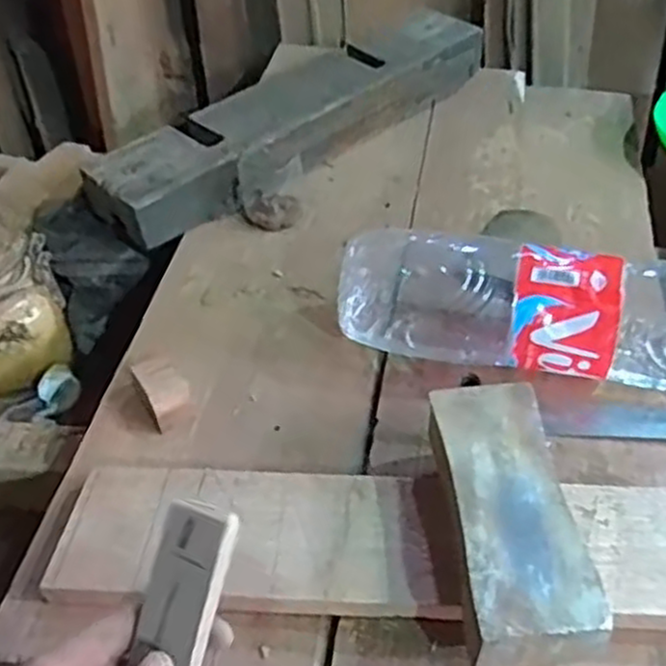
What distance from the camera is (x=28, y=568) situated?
0.453 meters

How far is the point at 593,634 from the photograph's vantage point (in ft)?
1.149

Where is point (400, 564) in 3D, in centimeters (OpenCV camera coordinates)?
(3.8, 13.1, 42.2)

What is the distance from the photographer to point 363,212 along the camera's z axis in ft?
2.288

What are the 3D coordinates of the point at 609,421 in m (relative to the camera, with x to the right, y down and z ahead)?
(0.192, 0.061, 0.511)

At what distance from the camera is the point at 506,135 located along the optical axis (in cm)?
78.2

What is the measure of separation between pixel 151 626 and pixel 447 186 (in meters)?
0.527

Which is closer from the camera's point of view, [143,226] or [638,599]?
[638,599]

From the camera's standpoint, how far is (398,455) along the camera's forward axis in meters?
0.501

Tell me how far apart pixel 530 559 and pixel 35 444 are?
1.232ft

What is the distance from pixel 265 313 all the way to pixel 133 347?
4.04 inches

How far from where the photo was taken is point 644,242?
0.654 m

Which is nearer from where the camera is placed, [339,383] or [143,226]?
[339,383]

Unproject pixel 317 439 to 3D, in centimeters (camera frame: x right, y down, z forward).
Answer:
(-1.0, 7.3, 51.7)

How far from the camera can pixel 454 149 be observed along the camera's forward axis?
2.513 feet

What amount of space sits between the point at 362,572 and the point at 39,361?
0.379 metres

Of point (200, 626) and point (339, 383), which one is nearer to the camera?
point (200, 626)

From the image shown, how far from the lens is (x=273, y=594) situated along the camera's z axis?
410 millimetres

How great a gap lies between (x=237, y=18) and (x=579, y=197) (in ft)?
1.694

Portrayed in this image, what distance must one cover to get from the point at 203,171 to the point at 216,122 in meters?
0.075

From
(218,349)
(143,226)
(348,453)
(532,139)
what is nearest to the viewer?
(348,453)

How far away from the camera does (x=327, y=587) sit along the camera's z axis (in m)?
0.414

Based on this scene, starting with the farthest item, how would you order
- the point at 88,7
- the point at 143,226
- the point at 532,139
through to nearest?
the point at 88,7, the point at 532,139, the point at 143,226
